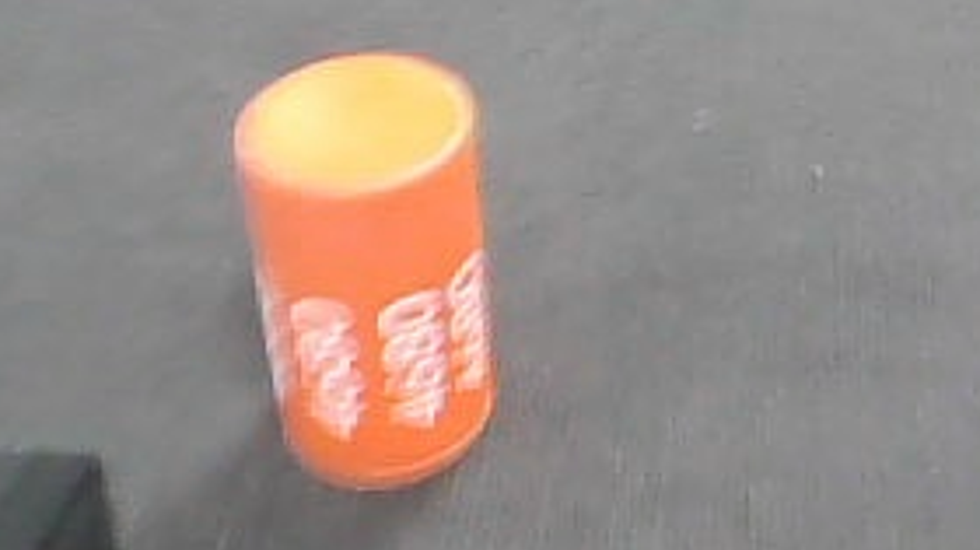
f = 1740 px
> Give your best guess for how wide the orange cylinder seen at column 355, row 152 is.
0.043 m.
